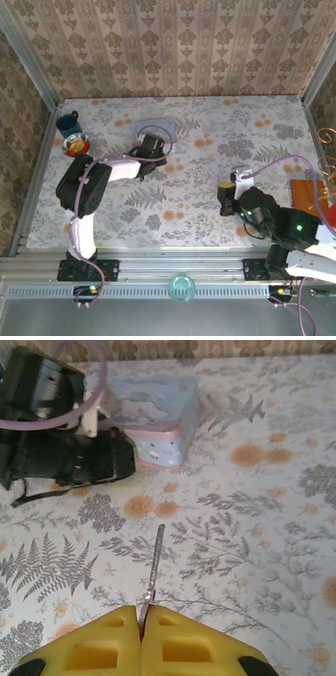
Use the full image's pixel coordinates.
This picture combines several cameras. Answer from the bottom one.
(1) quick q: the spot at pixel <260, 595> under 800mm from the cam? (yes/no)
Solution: Yes.
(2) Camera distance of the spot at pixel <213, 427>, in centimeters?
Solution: 51.0cm.
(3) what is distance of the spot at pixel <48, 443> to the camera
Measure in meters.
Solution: 0.311m.
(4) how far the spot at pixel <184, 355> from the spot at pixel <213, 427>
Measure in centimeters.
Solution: 25.7cm.
